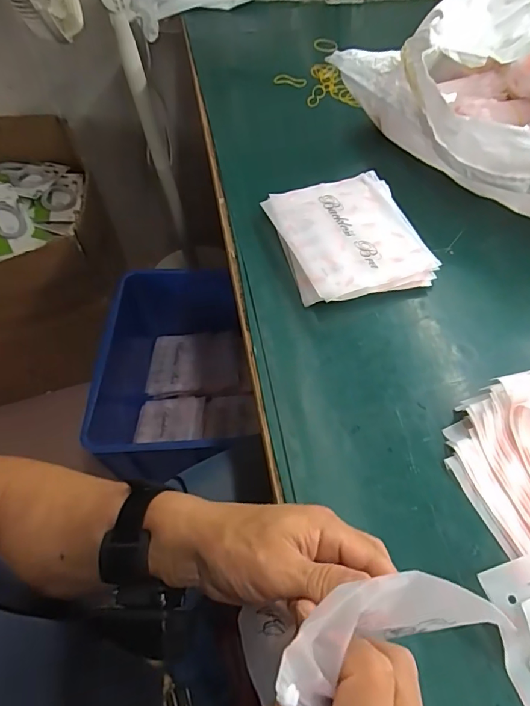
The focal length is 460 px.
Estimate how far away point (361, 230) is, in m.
0.551
